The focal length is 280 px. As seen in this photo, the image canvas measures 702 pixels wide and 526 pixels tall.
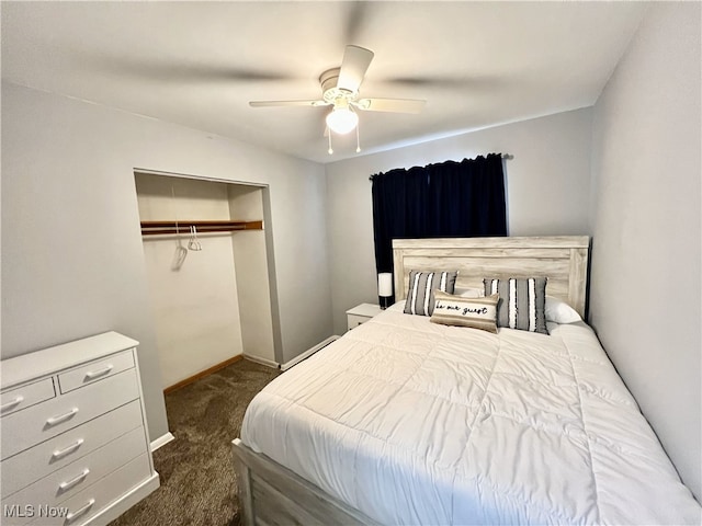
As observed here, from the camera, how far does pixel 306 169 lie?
336 cm

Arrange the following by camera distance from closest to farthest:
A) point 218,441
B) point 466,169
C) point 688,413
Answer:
point 688,413
point 218,441
point 466,169

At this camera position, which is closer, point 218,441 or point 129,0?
point 129,0

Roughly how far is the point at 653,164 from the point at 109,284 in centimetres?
295

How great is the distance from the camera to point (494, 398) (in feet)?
4.22

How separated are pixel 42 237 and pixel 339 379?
1832mm

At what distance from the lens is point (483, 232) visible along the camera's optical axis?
107 inches

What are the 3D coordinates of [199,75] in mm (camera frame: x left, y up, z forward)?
(819, 1014, 1514)

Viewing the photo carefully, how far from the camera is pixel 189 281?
296 centimetres

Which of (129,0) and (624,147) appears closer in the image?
(129,0)

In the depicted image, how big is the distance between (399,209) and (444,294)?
116cm

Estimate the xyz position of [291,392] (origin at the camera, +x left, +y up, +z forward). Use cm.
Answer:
(30, -65, 140)

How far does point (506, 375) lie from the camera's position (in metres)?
1.47

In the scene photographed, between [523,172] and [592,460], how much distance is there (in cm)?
230

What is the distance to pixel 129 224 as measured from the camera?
1.92 m

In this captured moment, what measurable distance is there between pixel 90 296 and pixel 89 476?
988 mm

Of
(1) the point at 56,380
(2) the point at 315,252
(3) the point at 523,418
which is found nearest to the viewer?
(3) the point at 523,418

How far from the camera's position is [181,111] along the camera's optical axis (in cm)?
193

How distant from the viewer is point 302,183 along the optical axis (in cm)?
330

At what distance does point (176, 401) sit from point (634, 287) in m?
3.47

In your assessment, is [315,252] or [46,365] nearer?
[46,365]

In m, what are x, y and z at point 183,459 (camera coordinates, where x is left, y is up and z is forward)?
(1.16, -1.36, 1.94)

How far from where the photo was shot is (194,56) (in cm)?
135
